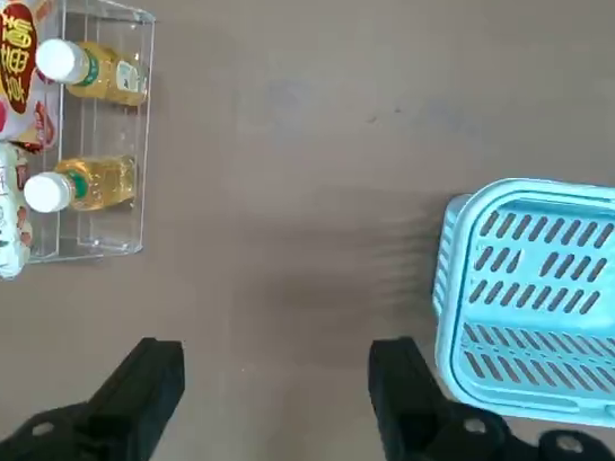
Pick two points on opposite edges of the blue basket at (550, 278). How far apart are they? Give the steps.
True span ≈ 23.0 cm
Edges: (543, 418), (566, 184)
Apparent span = √((566 − 543)² + (418 − 184)²) = 235 px
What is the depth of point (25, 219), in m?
0.471
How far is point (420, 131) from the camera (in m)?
0.569
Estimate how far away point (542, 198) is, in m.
0.401
